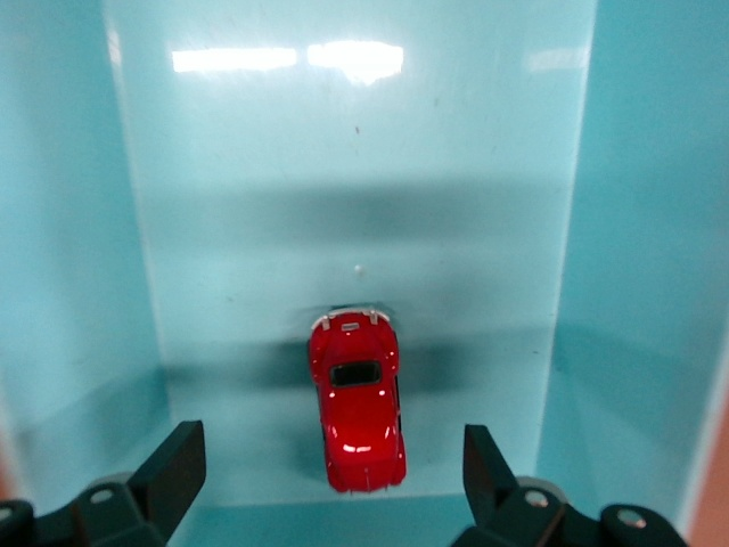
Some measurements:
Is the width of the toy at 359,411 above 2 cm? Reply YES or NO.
YES
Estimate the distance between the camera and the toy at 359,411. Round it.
Roughly 21 cm
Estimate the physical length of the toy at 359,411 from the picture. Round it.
Roughly 9 cm
